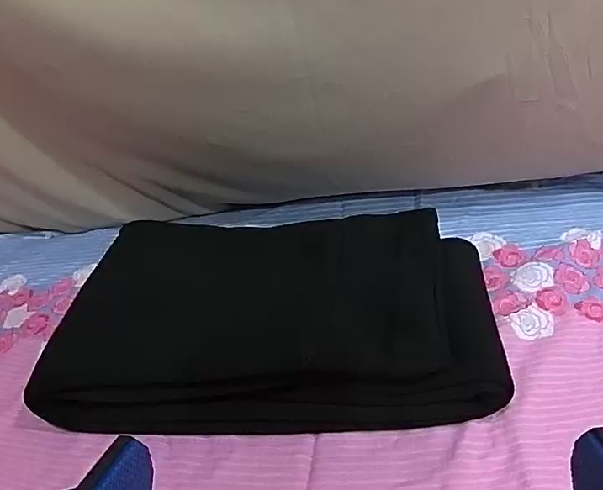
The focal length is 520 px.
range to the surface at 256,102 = 38.7 cm
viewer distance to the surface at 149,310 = 34.1 cm
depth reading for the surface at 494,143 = 40.6 cm
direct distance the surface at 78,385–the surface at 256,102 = 23.9 cm
